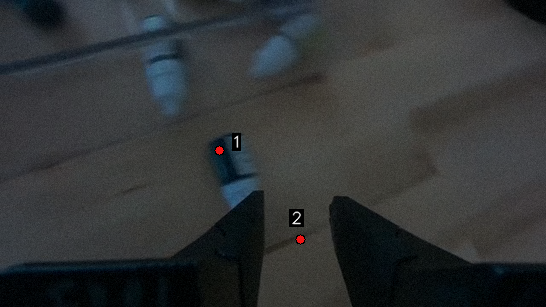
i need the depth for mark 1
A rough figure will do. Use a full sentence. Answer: Mark 1 appears at a camera distance of 13 centimetres.
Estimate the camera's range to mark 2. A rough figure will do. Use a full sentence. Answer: Looking through the camera, mark 2 is about 15 centimetres away.
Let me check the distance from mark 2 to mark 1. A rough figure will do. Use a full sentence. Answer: Measured point to point, mark 2 and mark 1 are 6 centimetres apart.
